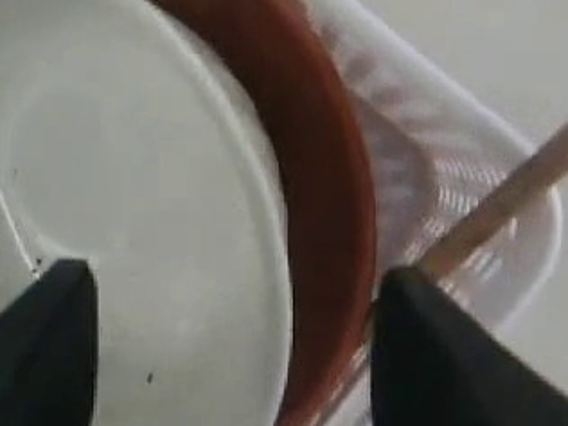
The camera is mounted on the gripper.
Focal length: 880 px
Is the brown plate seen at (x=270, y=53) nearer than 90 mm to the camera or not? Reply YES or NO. NO.
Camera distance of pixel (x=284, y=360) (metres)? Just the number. 0.171
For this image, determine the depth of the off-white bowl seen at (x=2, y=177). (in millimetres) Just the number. 222
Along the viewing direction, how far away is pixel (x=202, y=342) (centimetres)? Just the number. 20.7
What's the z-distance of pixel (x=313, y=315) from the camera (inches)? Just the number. 8.2
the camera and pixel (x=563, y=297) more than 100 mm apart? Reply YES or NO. YES.
